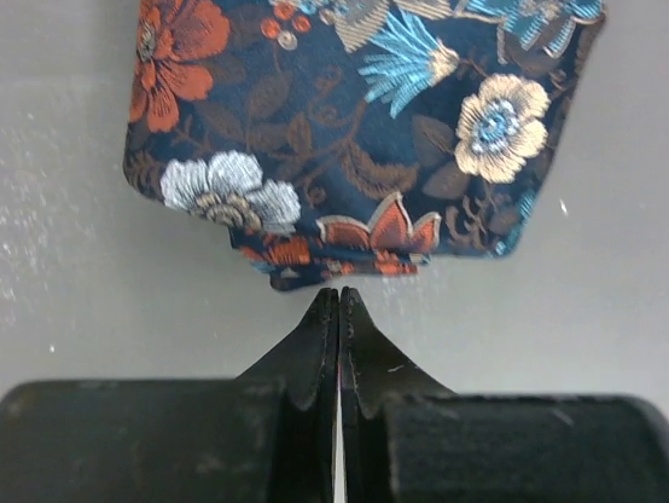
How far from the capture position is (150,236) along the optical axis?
0.141 m

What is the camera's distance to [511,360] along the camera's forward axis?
0.193 m

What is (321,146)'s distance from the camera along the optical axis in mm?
90

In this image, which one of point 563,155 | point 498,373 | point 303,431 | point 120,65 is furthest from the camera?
point 498,373

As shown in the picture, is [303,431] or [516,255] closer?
[303,431]

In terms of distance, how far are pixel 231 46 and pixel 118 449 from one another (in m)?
0.073

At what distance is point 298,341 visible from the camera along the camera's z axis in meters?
0.101

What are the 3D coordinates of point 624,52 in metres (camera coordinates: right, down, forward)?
(0.104, -0.071, 0.165)

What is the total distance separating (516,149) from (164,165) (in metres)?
0.073

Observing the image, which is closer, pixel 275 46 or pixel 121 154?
pixel 275 46

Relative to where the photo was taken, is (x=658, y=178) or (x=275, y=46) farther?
(x=658, y=178)

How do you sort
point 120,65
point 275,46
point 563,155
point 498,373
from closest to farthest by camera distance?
point 275,46
point 120,65
point 563,155
point 498,373

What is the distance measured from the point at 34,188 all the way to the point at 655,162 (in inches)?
8.55

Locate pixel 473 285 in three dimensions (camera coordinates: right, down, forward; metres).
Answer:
(0.052, 0.013, 0.177)

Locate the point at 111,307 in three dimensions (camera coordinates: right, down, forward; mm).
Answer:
(-68, 17, 144)

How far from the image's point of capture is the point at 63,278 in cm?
13.8

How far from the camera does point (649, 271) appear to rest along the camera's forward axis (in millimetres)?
199

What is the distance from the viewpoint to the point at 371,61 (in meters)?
0.087

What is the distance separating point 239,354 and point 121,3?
0.110m

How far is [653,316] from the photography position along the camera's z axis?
20.7 cm

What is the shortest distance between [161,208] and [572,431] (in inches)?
5.10

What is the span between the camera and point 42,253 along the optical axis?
0.134 meters

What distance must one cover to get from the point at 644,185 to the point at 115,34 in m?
0.194
